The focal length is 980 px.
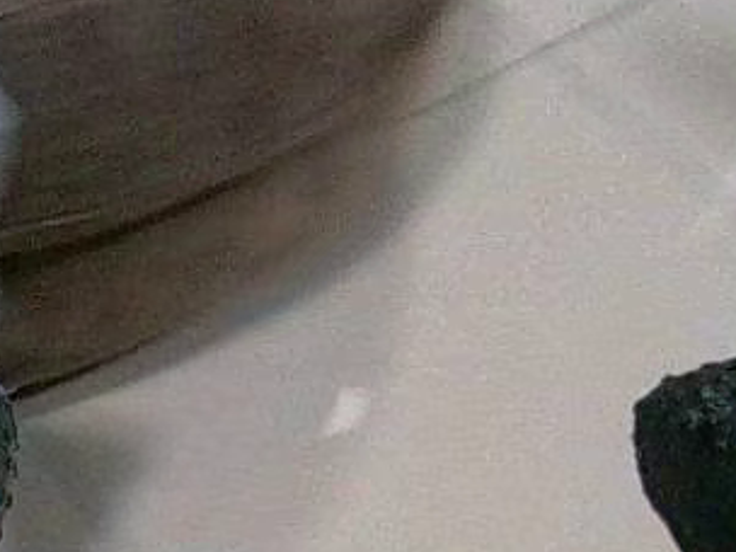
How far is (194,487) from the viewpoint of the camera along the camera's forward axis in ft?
2.071

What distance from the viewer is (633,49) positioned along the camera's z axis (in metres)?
0.960

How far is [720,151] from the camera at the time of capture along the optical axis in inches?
35.67

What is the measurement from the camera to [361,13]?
1.503 ft

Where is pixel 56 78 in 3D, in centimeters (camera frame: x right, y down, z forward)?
(-12.2, -7.7, 37.4)

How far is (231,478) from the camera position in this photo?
2.106 feet

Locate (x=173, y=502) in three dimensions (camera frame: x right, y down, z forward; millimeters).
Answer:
(-128, 149, 620)

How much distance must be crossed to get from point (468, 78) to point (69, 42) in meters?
0.585

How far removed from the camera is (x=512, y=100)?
901mm

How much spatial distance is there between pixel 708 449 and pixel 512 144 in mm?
795

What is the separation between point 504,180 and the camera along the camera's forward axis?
85.0 cm

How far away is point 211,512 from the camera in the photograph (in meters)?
0.625

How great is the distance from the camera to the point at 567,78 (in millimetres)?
927

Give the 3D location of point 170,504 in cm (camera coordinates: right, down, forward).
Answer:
(-13.0, 15.0, 61.8)
